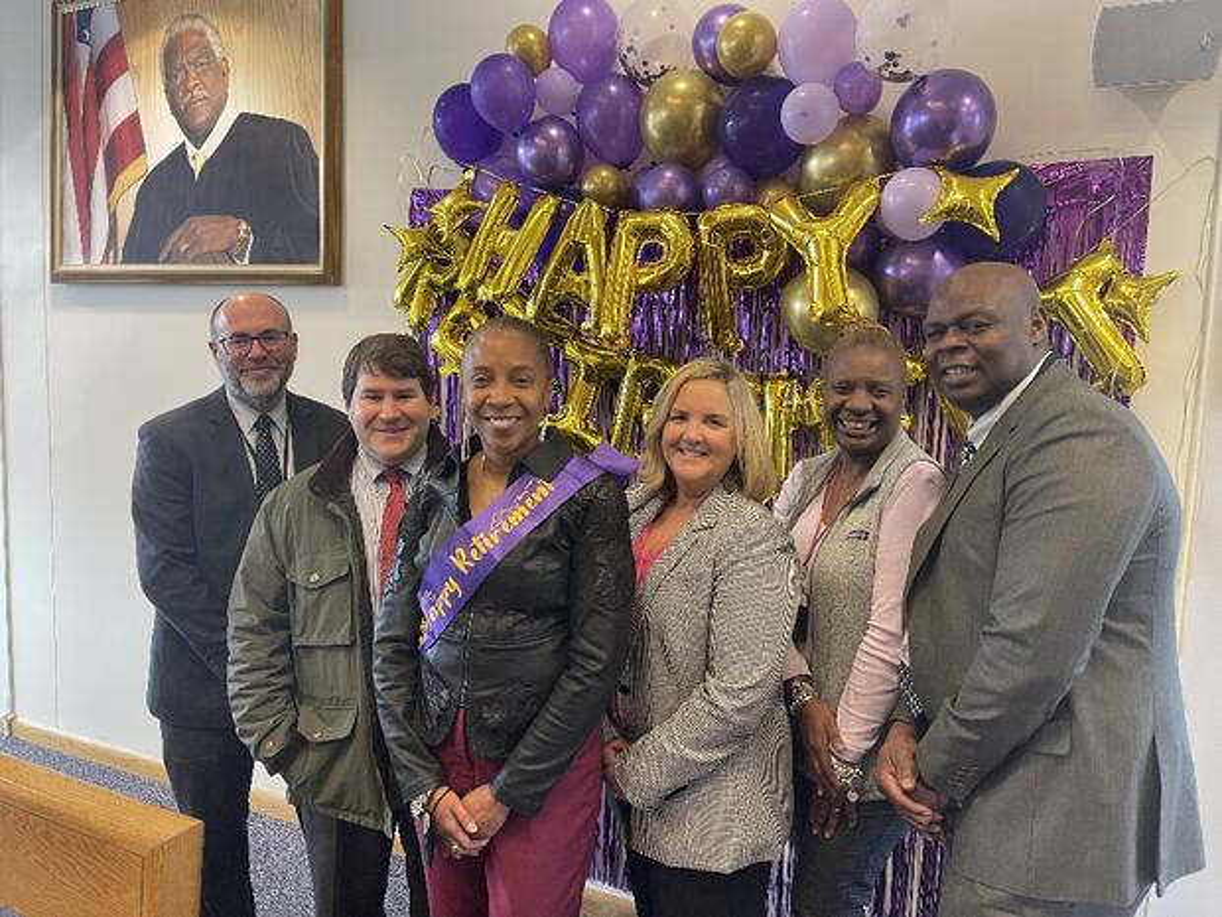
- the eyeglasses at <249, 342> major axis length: 0.15 m
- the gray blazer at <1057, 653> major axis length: 0.87 m
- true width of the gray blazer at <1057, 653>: 0.43 m
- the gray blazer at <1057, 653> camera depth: 2.12 m
